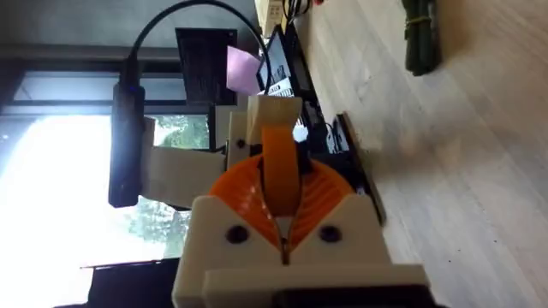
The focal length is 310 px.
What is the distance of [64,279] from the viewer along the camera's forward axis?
254.2cm

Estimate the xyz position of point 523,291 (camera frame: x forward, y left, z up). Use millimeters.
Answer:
(212, -166, -96)

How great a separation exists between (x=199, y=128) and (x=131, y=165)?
361.4cm

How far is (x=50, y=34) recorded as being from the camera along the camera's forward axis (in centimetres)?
327.4

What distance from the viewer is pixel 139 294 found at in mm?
1851

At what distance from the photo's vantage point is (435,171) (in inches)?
11.75

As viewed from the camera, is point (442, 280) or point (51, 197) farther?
point (51, 197)

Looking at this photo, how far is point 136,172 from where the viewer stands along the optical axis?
320mm

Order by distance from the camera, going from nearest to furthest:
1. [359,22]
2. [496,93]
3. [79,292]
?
[496,93] → [359,22] → [79,292]

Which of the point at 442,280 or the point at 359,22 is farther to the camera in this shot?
the point at 359,22

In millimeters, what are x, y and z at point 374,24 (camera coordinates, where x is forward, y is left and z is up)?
(416, -128, 167)

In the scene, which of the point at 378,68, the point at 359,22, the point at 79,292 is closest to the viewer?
the point at 378,68

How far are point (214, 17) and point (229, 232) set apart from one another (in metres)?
3.666

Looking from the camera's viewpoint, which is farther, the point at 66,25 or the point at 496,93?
the point at 66,25

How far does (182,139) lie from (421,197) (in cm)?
366.3

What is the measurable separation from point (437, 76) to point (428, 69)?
1.0 centimetres

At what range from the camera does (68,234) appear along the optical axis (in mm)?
2785

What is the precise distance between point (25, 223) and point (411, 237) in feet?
11.158

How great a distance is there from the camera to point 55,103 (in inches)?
139.61

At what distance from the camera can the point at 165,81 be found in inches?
151.01

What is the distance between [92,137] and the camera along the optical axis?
3494mm

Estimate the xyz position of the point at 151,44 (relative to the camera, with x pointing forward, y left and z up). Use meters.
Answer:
(3.527, 1.424, 1.183)

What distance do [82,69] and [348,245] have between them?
4204 millimetres
